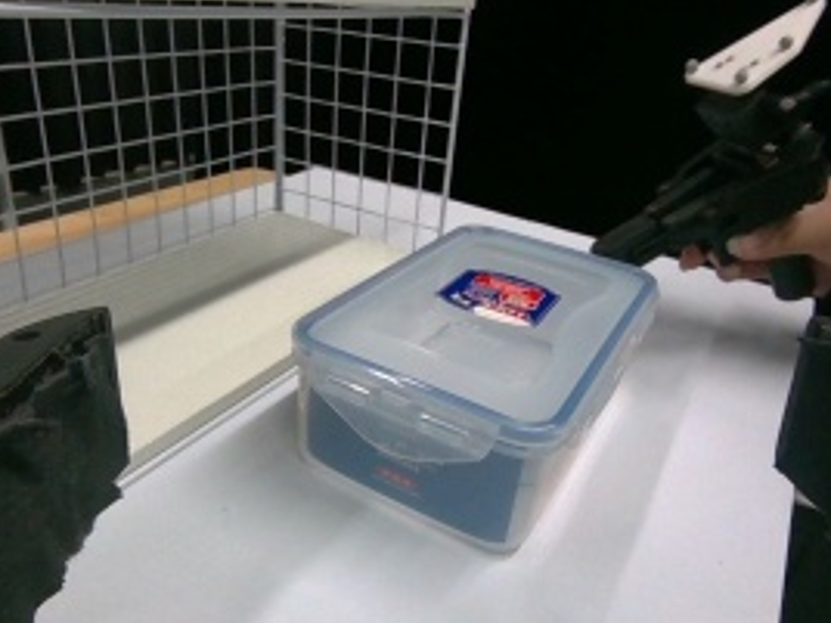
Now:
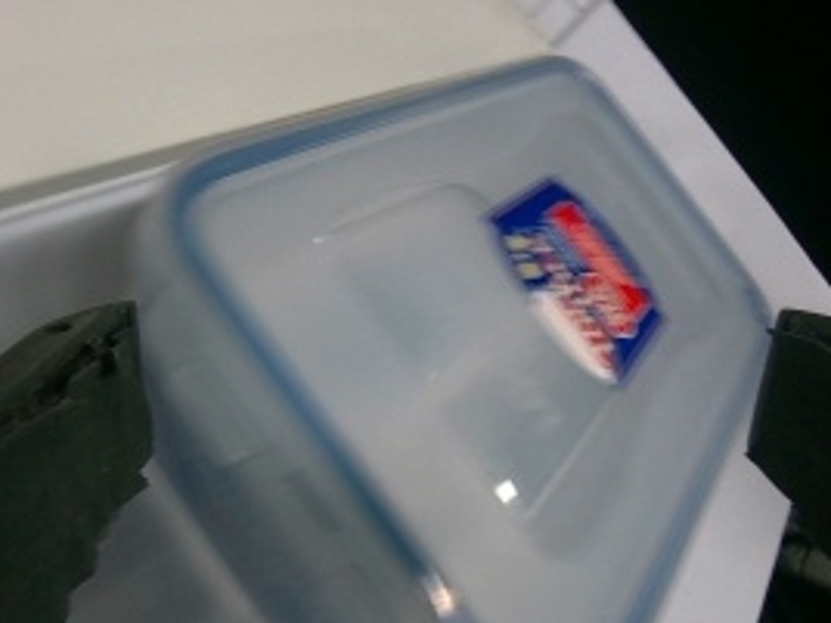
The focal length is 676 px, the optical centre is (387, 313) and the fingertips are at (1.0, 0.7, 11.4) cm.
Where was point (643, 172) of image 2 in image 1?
[520, 246]
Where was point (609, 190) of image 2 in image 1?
[506, 262]
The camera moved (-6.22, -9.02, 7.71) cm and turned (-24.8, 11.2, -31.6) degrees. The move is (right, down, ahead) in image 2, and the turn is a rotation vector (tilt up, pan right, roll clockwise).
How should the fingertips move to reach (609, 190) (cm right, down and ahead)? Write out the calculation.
Match in image 1: (506, 262)
Lens distortion: small
Without the rotation = (506, 262) rotated by (24.8, -11.2, 31.6) degrees = (478, 1)
Parallax in y = 1 - 190 = -189 px
Pixels from centre = 1 - 313 = -312 px
Depth = (focal length · move down - pixels from centre · move ahead) / parallax = (676 · (-9.02) - (-312) · 7.71) / (-189) = (-6097.52 - (-2405.52)) / (-189) = -3692 / (-189) = 19.5 cm
Right of the camera = (x - centre x) · depth / focal length = (609 - 387) · 19.5 / 676 = 6.4 cm
Down from the camera = (y - centre y) · depth / focal length = (190 - 313) · 19.5 / 676 = -3.5 cm
From the fingertips = (right, down, depth) - fingertips = (6.4, -3.5, 19.5) - (1.0, 0.7, 11.4) = (5.4, -4.2, 8.1) cm
Between the fingers? no
